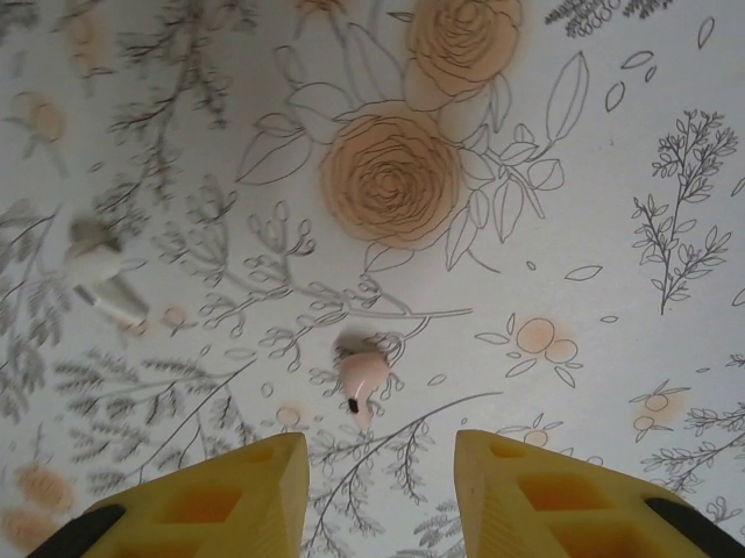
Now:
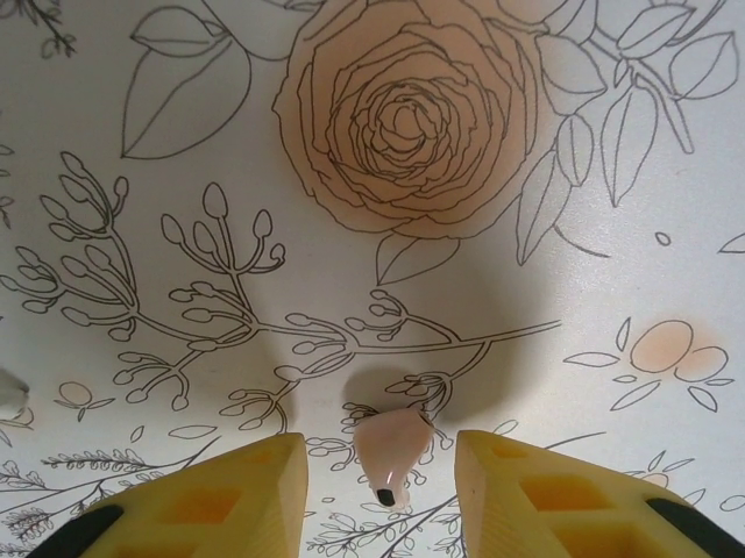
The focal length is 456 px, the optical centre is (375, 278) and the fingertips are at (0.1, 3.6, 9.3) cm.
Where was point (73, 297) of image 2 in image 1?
[190, 255]
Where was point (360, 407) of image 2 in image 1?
[346, 351]
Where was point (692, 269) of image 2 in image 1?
[549, 286]
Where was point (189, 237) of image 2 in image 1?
[262, 229]
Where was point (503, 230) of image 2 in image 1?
[438, 248]
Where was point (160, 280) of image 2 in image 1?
[241, 252]
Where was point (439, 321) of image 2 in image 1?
[399, 299]
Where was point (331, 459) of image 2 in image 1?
[324, 387]
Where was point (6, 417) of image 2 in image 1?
[129, 327]
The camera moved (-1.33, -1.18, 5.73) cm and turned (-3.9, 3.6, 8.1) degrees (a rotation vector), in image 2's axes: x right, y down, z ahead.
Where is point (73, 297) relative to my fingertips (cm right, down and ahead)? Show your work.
Same point in image 1: (190, 255)
Lens distortion: small
Corrected for the turn = (190, 255) rotated by (3.9, -3.6, -8.1) degrees = (151, 252)
Parallax in x = 151 - 73 = 78 px
Pixels from centre = 151 - 375 = -224 px
Depth = (focal length · move right - pixels from centre · move ahead) / parallax = (456 · (-1.33) - (-224) · 5.73) / 78 = (-606.48 - (-1283.52)) / 78 = 677.04 / 78 = 8.7 cm
Right of the camera = (x - centre x) · depth / focal length = (73 - 375) · 8.7 / 456 = -5.8 cm
Down from the camera = (y - centre y) · depth / focal length = (297 - 278) · 8.7 / 456 = 0.4 cm
From the fingertips = (right, down, depth) - fingertips = (-5.8, 0.4, 8.7) - (0.1, 3.6, 9.3) = (-5.9, -3.2, -0.6) cm
Would the fingertips close on that exact spot? no
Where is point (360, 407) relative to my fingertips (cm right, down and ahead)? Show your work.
Same point in image 1: (346, 351)
Lens distortion: small
Corrected for the turn = (346, 351) rotated by (3.9, -3.6, -8.1) degrees = (326, 325)
Parallax in y = 325 - 407 = -82 px
Pixels from centre = 325 - 278 = 47 px
Depth = (focal length · move down - pixels from centre · move ahead) / parallax = (456 · (-1.18) - 47 · 5.73) / (-82) = (-538.08 - 269.31) / (-82) = -807.39 / (-82) = 9.8 cm
Right of the camera = (x - centre x) · depth / focal length = (360 - 375) · 9.8 / 456 = -0.3 cm
Down from the camera = (y - centre y) · depth / focal length = (407 - 278) · 9.8 / 456 = 2.8 cm
From the fingertips = (right, down, depth) - fingertips = (-0.3, 2.8, 9.8) - (0.1, 3.6, 9.3) = (-0.4, -0.8, 0.5) cm
Would the fingertips close on that exact spot? maybe
